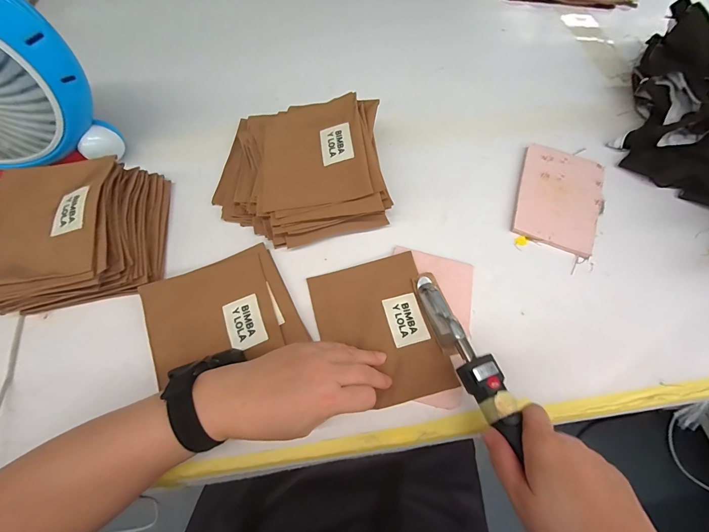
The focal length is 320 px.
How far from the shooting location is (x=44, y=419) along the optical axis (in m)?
0.34

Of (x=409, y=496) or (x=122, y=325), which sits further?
(x=409, y=496)

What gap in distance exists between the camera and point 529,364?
0.37m

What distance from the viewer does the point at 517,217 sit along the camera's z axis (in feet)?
1.47

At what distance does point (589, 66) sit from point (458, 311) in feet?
1.97

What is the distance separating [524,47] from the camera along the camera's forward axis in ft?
2.20

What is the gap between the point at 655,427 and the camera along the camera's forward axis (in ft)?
3.31

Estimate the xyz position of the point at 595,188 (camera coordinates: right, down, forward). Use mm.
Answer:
(356, -115, 478)

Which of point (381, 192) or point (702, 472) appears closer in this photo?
point (381, 192)

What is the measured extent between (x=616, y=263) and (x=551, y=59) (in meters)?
0.47

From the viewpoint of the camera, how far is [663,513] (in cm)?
97.5

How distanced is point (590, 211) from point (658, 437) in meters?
1.02

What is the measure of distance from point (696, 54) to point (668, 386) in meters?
0.53

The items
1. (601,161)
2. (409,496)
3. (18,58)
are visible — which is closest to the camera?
(18,58)

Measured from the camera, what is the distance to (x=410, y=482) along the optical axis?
0.47 metres

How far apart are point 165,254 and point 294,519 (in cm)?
36.9

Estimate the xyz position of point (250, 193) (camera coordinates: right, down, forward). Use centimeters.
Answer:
(-13.7, -9.4, 42.4)

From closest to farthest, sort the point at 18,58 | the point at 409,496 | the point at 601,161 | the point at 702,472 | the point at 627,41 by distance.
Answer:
1. the point at 18,58
2. the point at 409,496
3. the point at 601,161
4. the point at 627,41
5. the point at 702,472

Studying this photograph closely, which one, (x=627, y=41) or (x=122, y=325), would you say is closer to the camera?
(x=122, y=325)

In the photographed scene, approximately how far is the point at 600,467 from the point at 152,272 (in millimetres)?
477

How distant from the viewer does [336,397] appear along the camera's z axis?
0.914 ft

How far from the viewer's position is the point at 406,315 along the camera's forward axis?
1.246ft

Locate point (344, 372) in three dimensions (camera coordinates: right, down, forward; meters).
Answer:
(-0.009, 0.098, 0.299)
